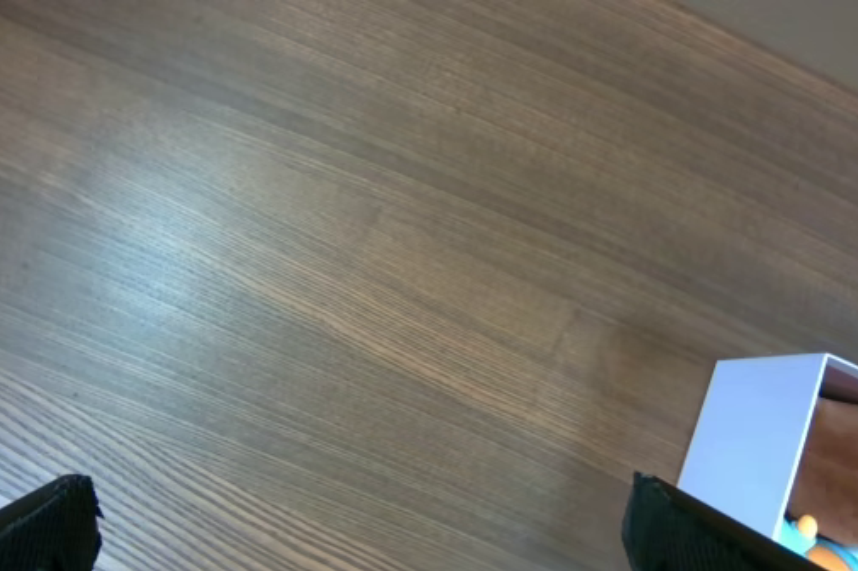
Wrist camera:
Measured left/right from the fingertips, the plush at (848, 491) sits 299 mm to the right.
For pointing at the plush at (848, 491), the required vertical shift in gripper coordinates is down.
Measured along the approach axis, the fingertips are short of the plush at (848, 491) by 182 mm.
